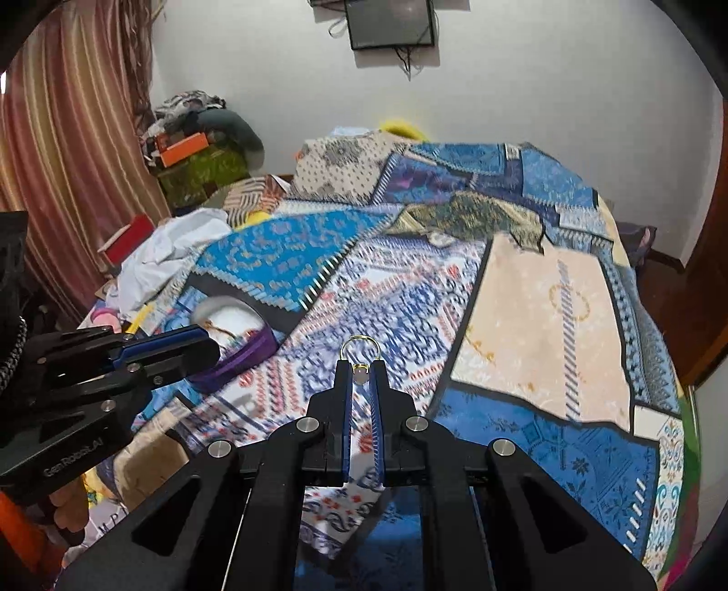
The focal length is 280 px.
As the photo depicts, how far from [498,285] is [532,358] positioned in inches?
3.13

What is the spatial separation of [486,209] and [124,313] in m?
0.889

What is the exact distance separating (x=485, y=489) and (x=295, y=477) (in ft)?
0.173

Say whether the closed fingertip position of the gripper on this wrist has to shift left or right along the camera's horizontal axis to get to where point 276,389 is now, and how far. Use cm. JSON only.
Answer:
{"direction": "left", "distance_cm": 5.7}

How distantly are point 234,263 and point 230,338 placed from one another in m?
0.137

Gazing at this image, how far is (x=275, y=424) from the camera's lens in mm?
164

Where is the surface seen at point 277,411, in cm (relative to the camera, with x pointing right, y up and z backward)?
(-5.1, -7.4, -17.4)

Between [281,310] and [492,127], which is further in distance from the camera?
[492,127]

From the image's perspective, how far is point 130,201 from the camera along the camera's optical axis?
4.161 feet

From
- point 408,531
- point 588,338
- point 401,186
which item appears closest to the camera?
point 408,531

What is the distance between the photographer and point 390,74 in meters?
1.028

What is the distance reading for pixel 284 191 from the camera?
98.7 cm

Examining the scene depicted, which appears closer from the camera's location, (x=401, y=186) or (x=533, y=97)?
(x=401, y=186)

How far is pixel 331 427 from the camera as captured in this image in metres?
0.081

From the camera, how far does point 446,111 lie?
42.91 inches

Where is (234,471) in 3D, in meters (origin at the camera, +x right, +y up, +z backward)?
(-0.033, -0.047, -0.062)

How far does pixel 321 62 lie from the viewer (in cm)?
105.9

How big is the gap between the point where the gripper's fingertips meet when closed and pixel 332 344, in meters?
0.079

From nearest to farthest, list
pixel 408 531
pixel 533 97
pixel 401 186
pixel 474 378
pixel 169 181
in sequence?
pixel 408 531
pixel 474 378
pixel 401 186
pixel 533 97
pixel 169 181

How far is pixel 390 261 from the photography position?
321mm

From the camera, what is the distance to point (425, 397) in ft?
0.546

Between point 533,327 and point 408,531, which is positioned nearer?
point 408,531

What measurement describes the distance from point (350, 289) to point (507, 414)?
0.675 feet

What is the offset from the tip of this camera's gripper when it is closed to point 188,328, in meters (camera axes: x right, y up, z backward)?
(-0.092, 0.022, -0.005)

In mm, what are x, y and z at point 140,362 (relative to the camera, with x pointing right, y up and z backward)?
(-103, -29, -104)

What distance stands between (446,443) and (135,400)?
0.120 meters

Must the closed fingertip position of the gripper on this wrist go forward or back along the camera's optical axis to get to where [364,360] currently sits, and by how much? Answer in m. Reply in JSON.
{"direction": "forward", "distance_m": 0.063}
